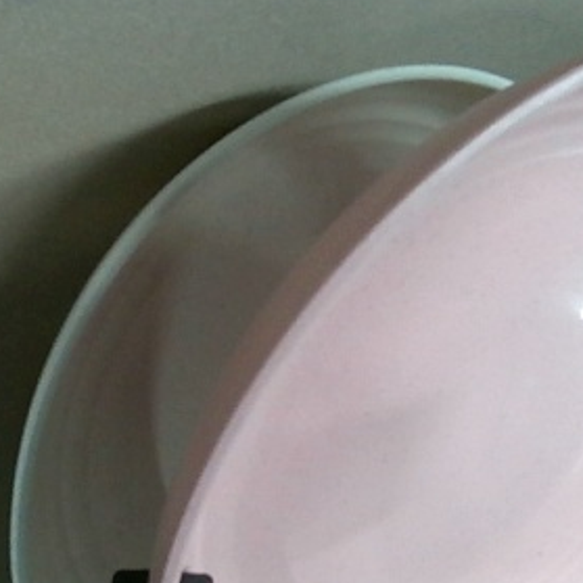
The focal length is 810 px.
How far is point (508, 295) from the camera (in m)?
0.187
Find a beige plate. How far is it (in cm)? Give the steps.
Location: (95, 444)
Opposite edges: (10, 567), (378, 69)
Size in pixels = √((378 - 10)² + (567 - 69)²) = 619 px
True size ≈ 14.4 cm
Depth = focal length × true size / size in pixels = 810 × 14.4 / 619 = 18.8 cm
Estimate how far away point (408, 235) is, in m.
0.162
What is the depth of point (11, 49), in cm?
15.6
